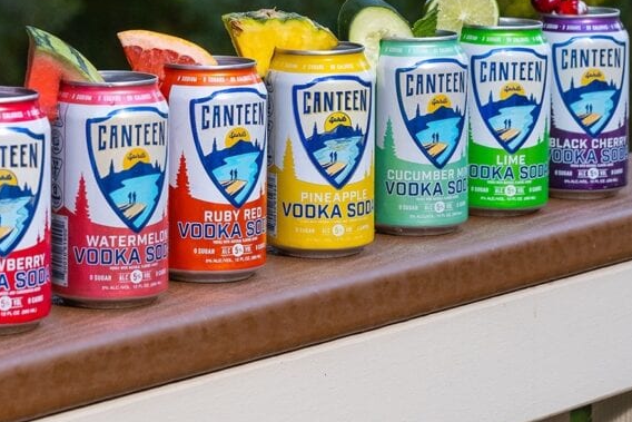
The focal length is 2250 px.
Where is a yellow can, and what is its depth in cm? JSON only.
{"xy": [322, 151], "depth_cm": 129.4}
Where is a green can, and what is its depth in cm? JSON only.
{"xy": [422, 136], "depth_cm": 134.9}
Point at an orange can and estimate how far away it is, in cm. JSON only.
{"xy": [216, 169], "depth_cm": 124.7}
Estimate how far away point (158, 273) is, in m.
1.21
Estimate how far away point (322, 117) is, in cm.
128.7
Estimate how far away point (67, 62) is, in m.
1.21
